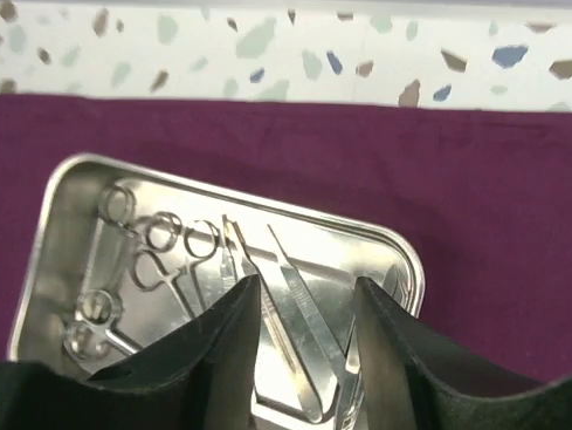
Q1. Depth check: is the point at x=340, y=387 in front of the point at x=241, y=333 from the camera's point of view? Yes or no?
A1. no

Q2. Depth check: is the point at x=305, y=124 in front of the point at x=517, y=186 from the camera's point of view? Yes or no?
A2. no

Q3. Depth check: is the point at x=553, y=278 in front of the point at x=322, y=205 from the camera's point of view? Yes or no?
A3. yes

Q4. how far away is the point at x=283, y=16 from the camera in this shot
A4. 30.8 cm

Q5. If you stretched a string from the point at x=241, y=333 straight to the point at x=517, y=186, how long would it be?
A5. 20.7 cm

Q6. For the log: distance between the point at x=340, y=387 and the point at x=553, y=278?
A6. 13.6 cm

